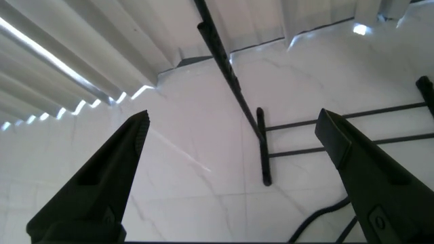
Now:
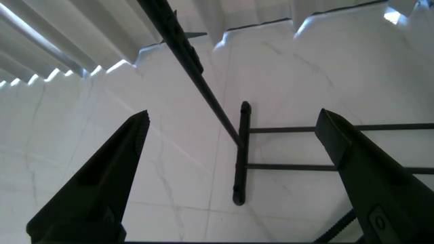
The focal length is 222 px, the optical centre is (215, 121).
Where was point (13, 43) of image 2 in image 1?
[50, 82]
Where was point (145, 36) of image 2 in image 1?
[163, 63]
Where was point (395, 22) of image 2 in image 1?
[363, 34]
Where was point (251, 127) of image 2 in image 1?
[266, 126]
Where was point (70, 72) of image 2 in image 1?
[99, 102]
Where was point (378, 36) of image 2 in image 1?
[351, 46]
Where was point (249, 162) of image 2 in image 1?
[269, 153]
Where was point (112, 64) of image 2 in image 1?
[135, 90]
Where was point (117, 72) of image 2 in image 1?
[142, 96]
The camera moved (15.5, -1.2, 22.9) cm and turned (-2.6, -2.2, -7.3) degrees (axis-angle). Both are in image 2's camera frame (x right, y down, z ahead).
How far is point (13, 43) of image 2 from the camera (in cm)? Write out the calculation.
Match in image 1: (50, 82)
Lens distortion: small
Corrected for the turn = (50, 82) rotated by (2.6, 2.2, 7.3) degrees = (68, 53)
Shift in x = 68 − 13 = 55 px
Pixels from centre = 68 − 215 = -147 px
Depth = (focal length × move right − pixels from centre × move ahead) ÷ shift = (222 × 15.5 − (-147) × 22.9) ÷ 55 = (3441 − (-3366.3)) ÷ 55 = 6807.3 ÷ 55 = 123.8 cm
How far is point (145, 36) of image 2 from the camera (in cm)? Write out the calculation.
Match in image 1: (163, 63)
Lens distortion: small
Corrected for the turn = (163, 63) rotated by (2.6, 2.2, 7.3) degrees = (180, 47)
Shift in x = 180 − 145 = 35 px
Pixels from centre = 180 − 215 = -35 px
Depth = (focal length × move right − pixels from centre × move ahead) ÷ shift = (222 × 15.5 − (-35) × 22.9) ÷ 35 = (3441 − (-801.5)) ÷ 35 = 4242.5 ÷ 35 = 121.2 cm
